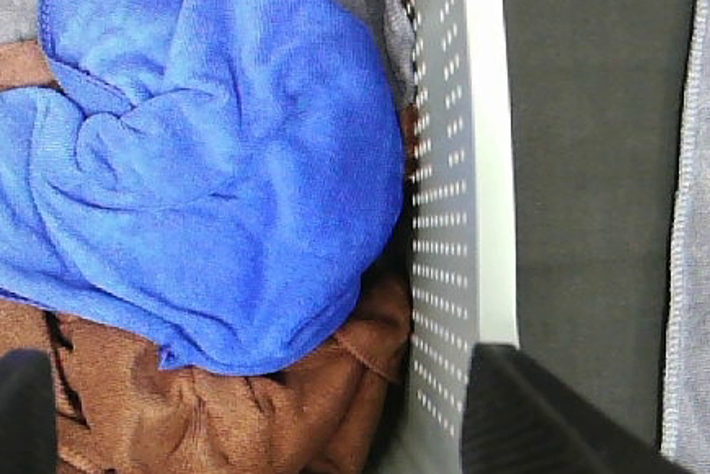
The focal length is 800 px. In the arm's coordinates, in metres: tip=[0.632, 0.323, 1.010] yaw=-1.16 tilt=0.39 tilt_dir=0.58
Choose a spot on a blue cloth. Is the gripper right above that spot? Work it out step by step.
Blue cloth: pixel (199, 200)
Going straight down, the gripper lands at: (280, 278)
Error right in the image ~ -0.035 m
Error up in the image ~ 0.033 m
Image right, in the arm's axes = (cos(yaw), sin(yaw)) = (cos(-1.16), sin(-1.16)) = (0.399, -0.917)
Image up, in the arm's axes = (-sin(yaw), cos(yaw)) = (0.917, 0.399)
Move = error right * image right + error up * image up = -0.035 * (0.399, -0.917) + 0.033 * (0.917, 0.399) = (0.016, 0.045) m
Goal = tip + move = (0.632, 0.323) + (0.016, 0.045) = (0.648, 0.368) m
Distance to move = sqrt(0.016**2 + 0.045**2) = 0.048 m
Lined up (within 0.02 m)? 0.048 >= 0.02, so no
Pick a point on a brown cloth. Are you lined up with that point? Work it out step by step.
Brown cloth: pixel (155, 445)
Going straight down, the gripper lands at: (280, 278)
Error right in the image ~ -0.049 m
Error up in the image ~ -0.067 m
Image right, in the arm's axes = (cos(yaw), sin(yaw)) = (cos(-1.16), sin(-1.16)) = (0.399, -0.917)
Image up, in the arm's axes = (-sin(yaw), cos(yaw)) = (0.917, 0.399)
Move = error right * image right + error up * image up = -0.049 * (0.399, -0.917) + (-0.067) * (0.917, 0.399) = (-0.081, 0.018) m
Goal = tip + move = (0.632, 0.323) + (-0.081, 0.018) = (0.551, 0.341) m
Distance to move = sqrt((-0.081)**2 + 0.018**2) = 0.083 m
Lined up (within 0.02 m)? 0.083 >= 0.02, so no
